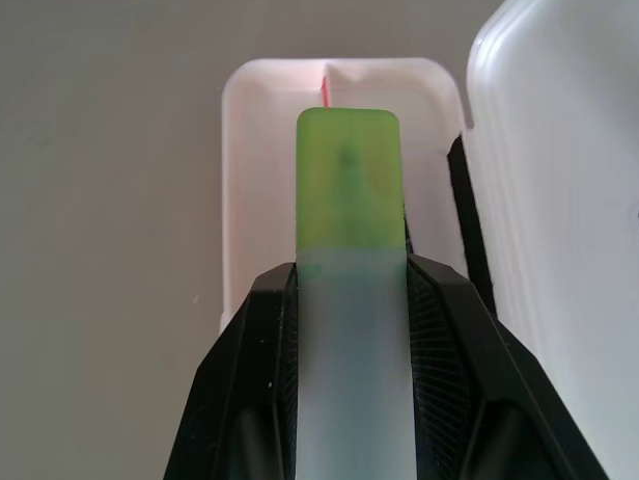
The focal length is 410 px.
Operator: How far off is the spot at pixel (342, 258) from whoever took this picture? (Unit: cm) A rough figure will do.
Robot: 9 centimeters
Operator: How far off is the spot at pixel (306, 263) from whoever took this picture? (Unit: cm) A rough figure will do.
Robot: 9 centimeters
Operator: How far off is the spot at pixel (412, 317) from whoever took this picture? (Unit: cm) A rough figure will do.
Robot: 9 centimeters
